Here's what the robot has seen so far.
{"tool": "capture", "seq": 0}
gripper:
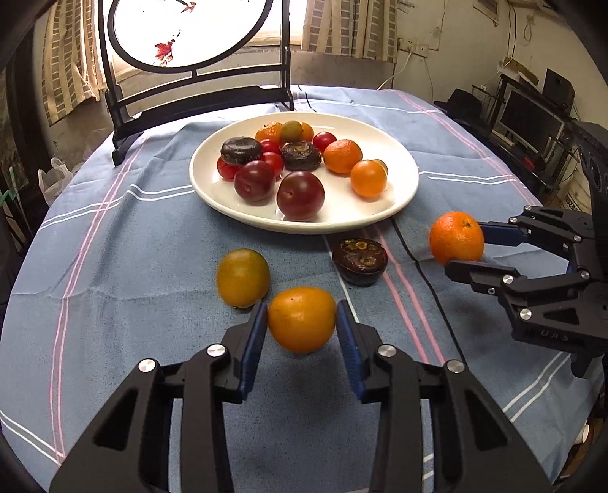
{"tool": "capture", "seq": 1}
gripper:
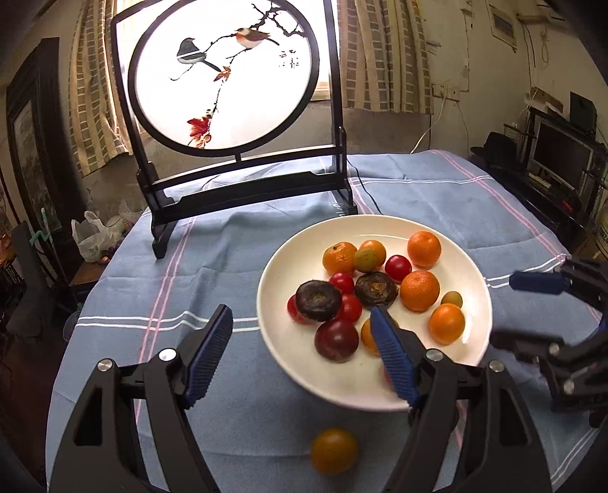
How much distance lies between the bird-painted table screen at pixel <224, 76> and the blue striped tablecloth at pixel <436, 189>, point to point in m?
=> Best guess: 0.464 meters.
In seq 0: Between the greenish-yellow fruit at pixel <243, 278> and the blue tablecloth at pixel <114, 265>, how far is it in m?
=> The distance is about 0.143 meters.
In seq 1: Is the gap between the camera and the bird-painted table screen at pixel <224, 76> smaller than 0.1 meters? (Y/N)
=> N
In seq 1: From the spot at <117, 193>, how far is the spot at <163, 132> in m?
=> About 1.076 meters.
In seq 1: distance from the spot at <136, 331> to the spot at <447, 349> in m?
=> Around 0.359 meters.
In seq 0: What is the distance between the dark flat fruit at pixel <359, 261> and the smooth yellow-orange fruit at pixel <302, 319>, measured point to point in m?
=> They're about 0.072 meters apart.
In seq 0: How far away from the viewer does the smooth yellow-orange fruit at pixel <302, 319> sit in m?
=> About 0.110 meters.
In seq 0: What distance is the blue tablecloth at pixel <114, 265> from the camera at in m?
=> Roughly 0.168 meters from the viewpoint.
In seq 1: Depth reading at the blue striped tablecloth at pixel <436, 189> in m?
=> The depth is 0.438 meters.
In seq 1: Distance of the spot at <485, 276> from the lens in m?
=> I'd say 0.250 meters.
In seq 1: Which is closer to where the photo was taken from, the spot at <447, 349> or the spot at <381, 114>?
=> The spot at <447, 349>.
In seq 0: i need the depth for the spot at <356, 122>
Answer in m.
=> Estimated at 0.304 meters.
